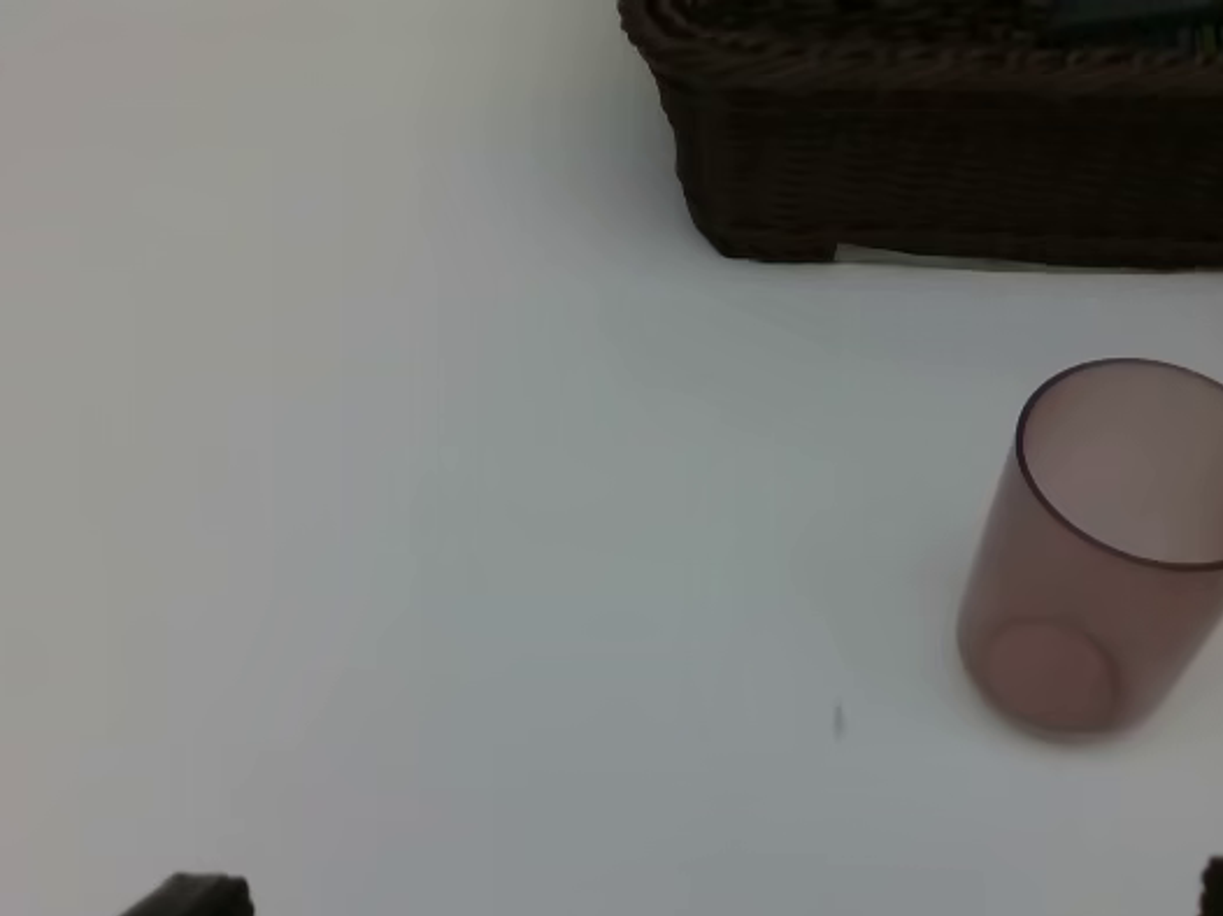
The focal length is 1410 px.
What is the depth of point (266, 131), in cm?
60.3
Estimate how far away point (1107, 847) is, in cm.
41.4
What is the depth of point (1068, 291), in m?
0.559
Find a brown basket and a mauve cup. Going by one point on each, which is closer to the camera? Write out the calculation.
Brown basket: at (910, 126), depth ≈ 48.8 cm
Mauve cup: at (1147, 487), depth ≈ 41.2 cm
Compare the depths: 41.2 < 48.8
Closer: mauve cup
